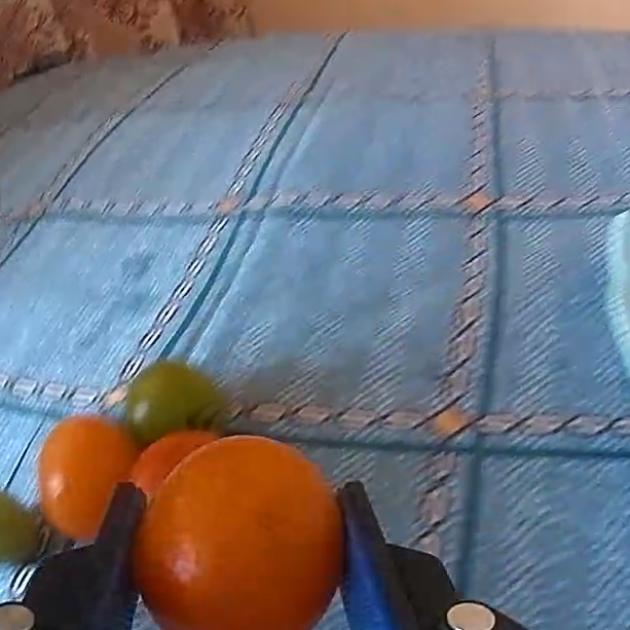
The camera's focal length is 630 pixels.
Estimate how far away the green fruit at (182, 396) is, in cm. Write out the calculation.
Actual size ≈ 3.3 cm
Edges: (122, 410), (217, 389)
Apparent size = √((217 - 122)² + (410 - 389)²) = 97 px
Depth = focal length × actual size / apparent size = 630 × 3.3 / 97 = 21.4 cm
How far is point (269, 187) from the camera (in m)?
0.33
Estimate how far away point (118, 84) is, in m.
0.51
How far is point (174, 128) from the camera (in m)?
0.41
